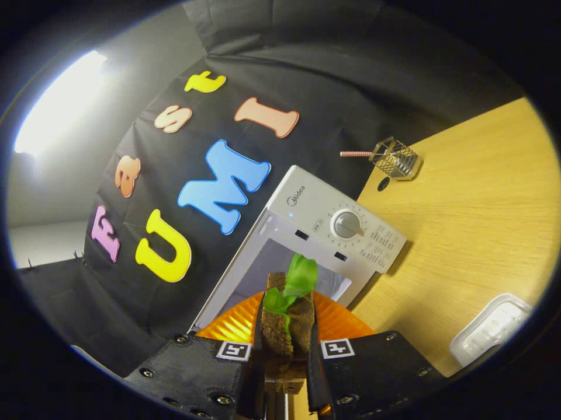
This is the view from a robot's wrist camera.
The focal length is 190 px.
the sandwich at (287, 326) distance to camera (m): 0.09
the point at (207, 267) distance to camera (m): 0.72
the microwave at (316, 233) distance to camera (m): 0.26
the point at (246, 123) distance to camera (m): 0.73
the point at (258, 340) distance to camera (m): 0.07
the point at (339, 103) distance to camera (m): 0.62
